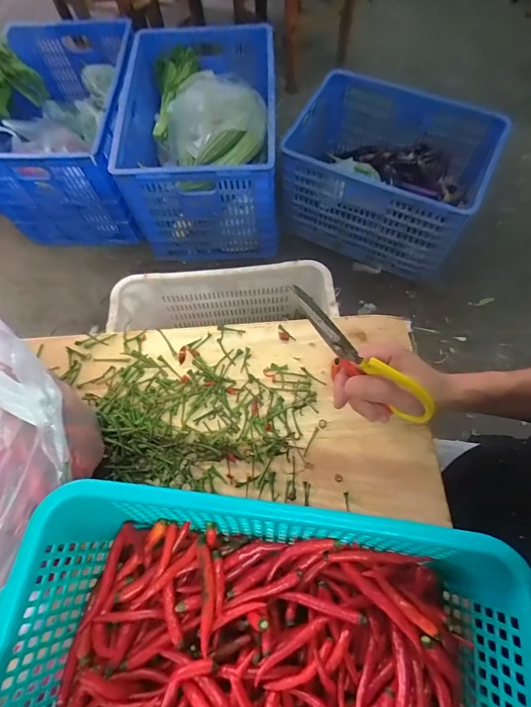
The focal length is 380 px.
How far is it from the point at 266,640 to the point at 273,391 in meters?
0.234

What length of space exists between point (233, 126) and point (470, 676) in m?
1.411

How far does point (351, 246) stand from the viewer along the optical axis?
54.02 inches

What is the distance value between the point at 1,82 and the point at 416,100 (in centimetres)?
132.3

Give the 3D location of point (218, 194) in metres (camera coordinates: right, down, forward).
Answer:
(-0.141, -0.478, 1.151)

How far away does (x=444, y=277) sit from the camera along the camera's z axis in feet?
4.491

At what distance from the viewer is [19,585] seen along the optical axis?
0.956 feet

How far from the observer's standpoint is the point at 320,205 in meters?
1.257

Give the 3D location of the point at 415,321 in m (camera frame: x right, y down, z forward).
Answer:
(0.506, -0.109, 1.299)

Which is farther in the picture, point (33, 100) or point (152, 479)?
point (33, 100)

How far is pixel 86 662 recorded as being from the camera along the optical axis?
1.048ft

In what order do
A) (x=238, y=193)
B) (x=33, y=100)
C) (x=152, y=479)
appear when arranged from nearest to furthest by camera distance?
(x=152, y=479)
(x=238, y=193)
(x=33, y=100)

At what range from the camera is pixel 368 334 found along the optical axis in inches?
18.64

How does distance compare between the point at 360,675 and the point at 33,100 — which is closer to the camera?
the point at 360,675

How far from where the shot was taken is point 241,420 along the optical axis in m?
0.440

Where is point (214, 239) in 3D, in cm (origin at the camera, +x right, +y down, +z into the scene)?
(-18.1, -40.5, 136.6)

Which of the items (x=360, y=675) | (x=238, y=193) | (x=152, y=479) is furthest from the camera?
(x=238, y=193)

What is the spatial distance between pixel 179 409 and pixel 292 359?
0.479 feet

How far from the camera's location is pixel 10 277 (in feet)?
4.903

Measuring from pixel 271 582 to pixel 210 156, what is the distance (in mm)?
1247

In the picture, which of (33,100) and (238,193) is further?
(33,100)

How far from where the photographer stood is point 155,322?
1.234 m

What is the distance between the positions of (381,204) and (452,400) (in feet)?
2.953
